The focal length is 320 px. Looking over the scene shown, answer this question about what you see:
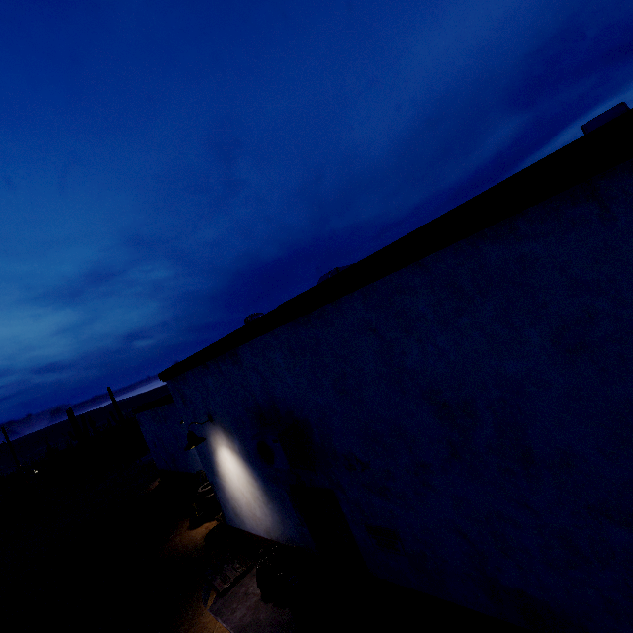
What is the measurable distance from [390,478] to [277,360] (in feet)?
7.35

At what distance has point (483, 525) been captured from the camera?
335 centimetres

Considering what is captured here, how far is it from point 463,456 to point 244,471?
490 centimetres

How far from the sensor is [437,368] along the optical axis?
3201mm

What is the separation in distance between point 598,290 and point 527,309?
17.7 inches

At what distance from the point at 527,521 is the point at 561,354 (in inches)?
69.0

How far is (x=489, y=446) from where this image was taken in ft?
10.1

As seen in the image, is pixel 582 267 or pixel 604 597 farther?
pixel 604 597

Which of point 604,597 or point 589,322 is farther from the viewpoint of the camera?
point 604,597

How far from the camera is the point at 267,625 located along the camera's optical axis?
5.70 meters

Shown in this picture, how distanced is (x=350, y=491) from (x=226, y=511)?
498cm

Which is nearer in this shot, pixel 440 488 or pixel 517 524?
pixel 517 524

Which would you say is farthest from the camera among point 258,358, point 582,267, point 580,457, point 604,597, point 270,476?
point 270,476

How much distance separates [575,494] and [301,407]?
3240 mm

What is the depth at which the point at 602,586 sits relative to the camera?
2.75 m

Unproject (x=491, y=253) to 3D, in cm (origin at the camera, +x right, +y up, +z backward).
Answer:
(144, 52, -262)

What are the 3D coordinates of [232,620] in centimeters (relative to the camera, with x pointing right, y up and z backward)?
(-162, -589, -613)

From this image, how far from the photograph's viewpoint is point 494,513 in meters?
3.23

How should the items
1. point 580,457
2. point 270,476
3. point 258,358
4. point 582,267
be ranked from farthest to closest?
point 270,476 > point 258,358 > point 580,457 > point 582,267

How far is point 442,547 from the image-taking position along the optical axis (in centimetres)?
379

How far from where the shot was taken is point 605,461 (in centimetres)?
249

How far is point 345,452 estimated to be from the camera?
4449 millimetres

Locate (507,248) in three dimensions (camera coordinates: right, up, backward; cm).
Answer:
(153, 54, -253)
